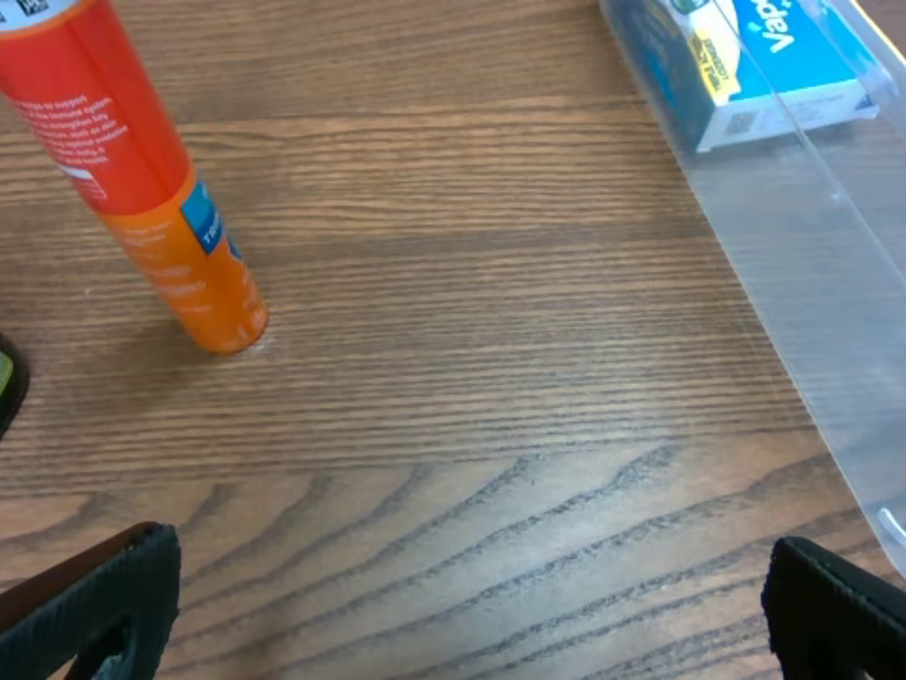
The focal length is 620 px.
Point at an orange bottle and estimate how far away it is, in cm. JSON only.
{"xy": [50, 46], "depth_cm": 11.8}
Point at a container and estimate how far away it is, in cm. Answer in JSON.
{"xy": [848, 286], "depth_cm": 22.4}
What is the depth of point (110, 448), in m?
0.196
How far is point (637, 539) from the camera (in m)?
0.185
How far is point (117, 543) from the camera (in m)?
0.083
